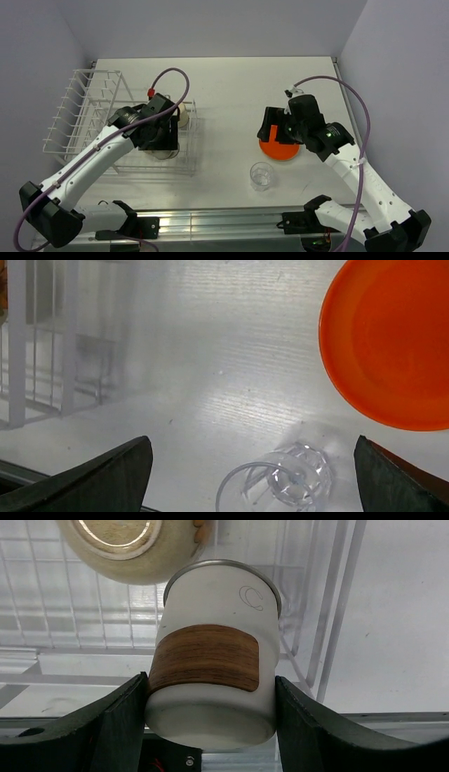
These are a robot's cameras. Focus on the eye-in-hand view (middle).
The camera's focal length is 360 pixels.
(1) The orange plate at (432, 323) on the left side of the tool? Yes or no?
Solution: no
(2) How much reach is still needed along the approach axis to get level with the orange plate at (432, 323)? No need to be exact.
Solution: about 14cm
